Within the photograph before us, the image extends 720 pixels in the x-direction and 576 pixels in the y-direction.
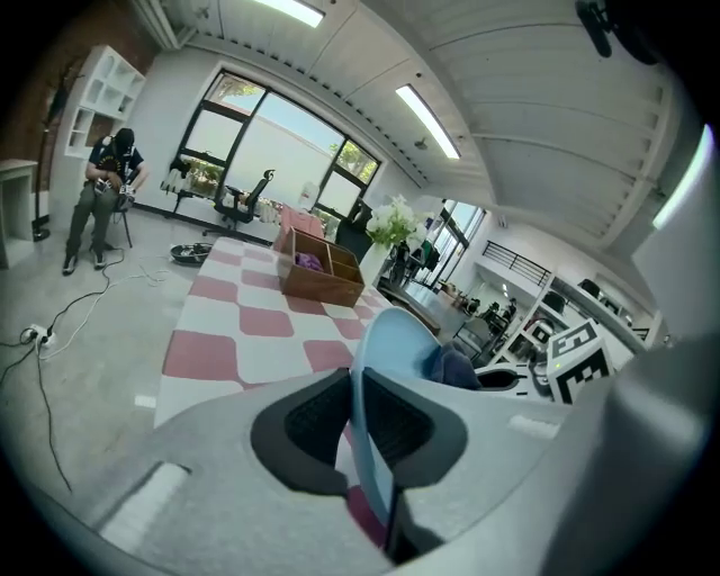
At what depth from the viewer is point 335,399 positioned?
0.09m

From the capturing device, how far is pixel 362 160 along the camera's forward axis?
307.2 centimetres

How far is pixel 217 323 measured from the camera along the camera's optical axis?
19.0cm

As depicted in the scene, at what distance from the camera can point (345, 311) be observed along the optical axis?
1.370 ft

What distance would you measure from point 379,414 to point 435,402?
0.116 feet

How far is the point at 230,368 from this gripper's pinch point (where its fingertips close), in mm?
156

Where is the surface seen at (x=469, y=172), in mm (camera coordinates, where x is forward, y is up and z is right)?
(2360, 2015, 2022)

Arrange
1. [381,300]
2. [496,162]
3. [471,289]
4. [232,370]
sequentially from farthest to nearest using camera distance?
[471,289], [496,162], [381,300], [232,370]

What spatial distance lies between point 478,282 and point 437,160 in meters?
4.09

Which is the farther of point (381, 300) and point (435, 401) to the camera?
point (381, 300)

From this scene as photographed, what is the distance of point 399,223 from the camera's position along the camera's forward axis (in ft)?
1.54

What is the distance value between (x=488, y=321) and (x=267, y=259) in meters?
4.83

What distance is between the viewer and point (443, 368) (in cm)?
18.7

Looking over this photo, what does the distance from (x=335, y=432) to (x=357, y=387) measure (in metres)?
0.03

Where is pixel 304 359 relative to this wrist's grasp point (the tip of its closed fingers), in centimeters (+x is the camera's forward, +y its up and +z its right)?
(11.3, -5.0, -8.0)

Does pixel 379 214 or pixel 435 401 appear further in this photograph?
pixel 379 214

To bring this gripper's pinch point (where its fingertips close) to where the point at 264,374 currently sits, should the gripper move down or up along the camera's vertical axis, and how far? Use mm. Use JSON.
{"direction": "down", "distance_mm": 49}

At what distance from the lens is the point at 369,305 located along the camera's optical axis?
1.742 ft

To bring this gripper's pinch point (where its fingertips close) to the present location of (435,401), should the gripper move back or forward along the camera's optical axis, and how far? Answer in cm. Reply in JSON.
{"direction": "back", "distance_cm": 4.6}

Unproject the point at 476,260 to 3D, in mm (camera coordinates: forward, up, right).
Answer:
(4914, 845, 3988)

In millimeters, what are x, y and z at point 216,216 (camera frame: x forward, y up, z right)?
(2121, 1090, -2178)

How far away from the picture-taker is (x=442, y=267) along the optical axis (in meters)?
5.28

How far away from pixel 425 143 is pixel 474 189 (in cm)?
133.0

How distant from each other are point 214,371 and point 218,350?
31 millimetres

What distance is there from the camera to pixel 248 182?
90.81 inches

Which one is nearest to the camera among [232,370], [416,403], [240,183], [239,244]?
[416,403]

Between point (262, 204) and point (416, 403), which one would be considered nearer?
point (416, 403)
